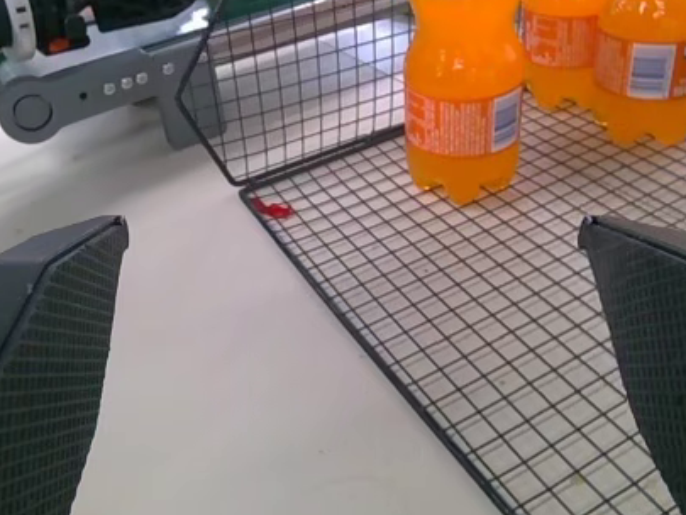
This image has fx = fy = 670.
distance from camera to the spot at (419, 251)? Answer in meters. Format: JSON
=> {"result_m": 0.346}
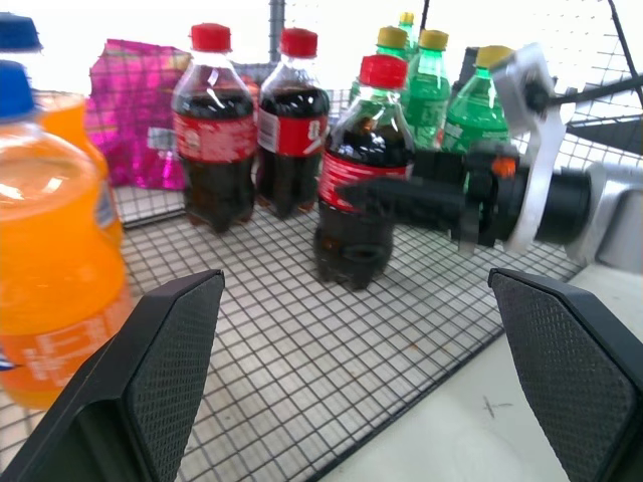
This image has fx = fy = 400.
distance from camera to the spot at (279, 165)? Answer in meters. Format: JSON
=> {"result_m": 0.333}
